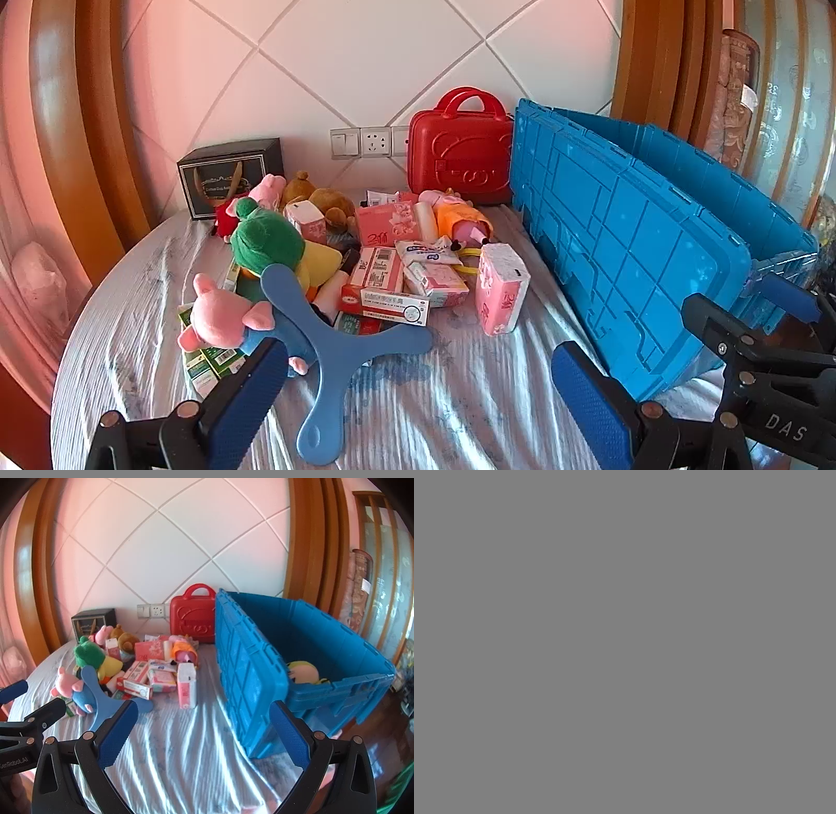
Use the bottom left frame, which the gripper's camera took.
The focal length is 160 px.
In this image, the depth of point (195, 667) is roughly 24.0 in.
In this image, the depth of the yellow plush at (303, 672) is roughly 13.8 in.
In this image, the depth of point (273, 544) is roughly 26.8 in.
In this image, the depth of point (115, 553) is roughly 24.7 in.
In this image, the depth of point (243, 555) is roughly 28.2 in.
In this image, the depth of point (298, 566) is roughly 25.6 in.
